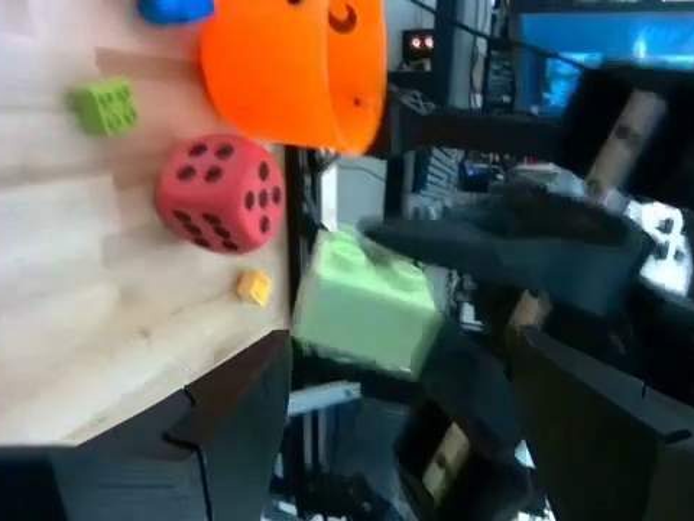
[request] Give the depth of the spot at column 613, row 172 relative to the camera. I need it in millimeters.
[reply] About 157 millimeters from the camera.
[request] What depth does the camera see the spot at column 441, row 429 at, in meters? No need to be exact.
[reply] Close to 0.20 meters.
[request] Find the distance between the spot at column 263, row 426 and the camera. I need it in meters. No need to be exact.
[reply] 0.08 meters or so.
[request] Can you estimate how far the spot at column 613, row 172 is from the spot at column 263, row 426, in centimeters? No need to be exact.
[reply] That's roughly 14 centimeters.
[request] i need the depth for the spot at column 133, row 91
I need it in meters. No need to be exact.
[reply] Roughly 0.36 meters from the viewpoint.
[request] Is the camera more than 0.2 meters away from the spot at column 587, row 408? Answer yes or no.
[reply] no
